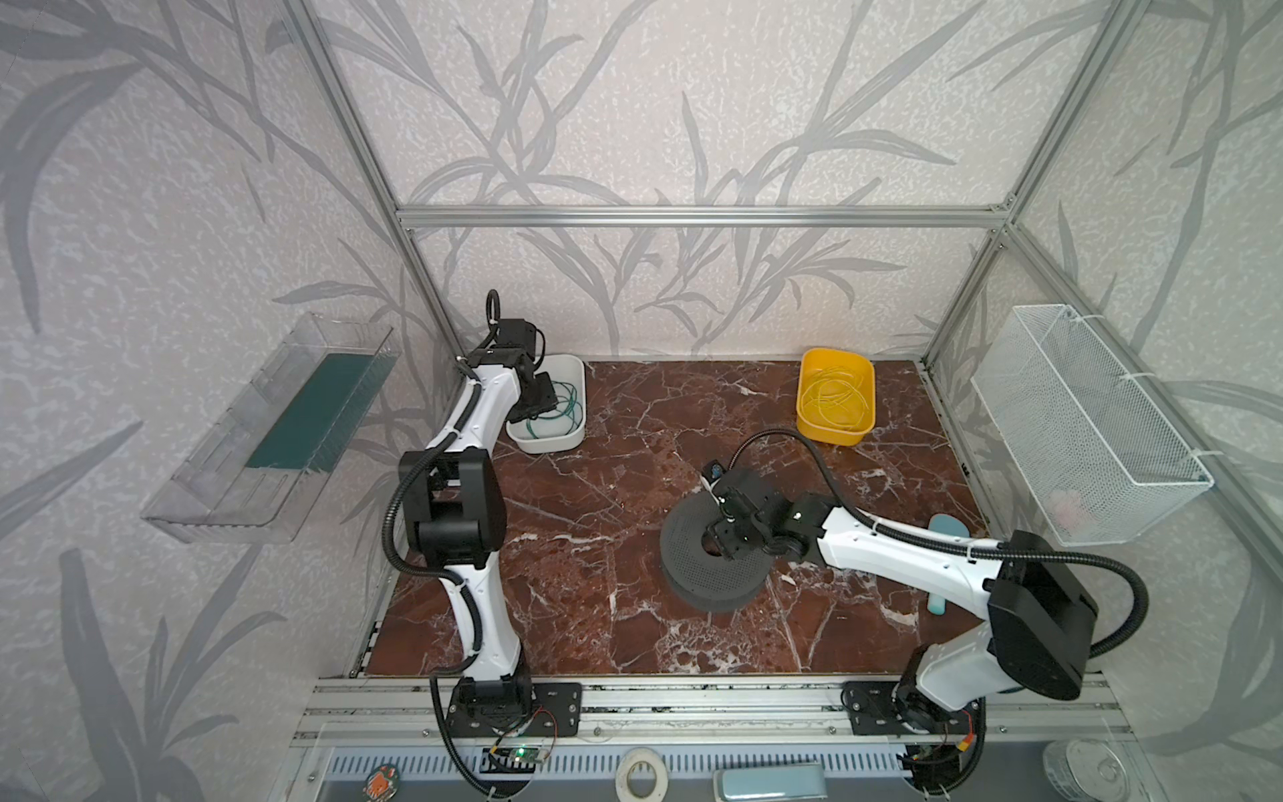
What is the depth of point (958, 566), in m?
0.471
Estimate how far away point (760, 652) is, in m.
0.808
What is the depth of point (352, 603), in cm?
86.7
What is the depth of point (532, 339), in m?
0.818
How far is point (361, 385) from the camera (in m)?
0.689
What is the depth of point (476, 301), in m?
1.141
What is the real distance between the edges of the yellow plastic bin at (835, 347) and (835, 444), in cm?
24.9
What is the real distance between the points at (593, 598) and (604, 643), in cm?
7.9
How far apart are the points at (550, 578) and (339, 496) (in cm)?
38.4
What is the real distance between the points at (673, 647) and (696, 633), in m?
0.045
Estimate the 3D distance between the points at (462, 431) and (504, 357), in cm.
16.4
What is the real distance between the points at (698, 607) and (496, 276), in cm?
80.8
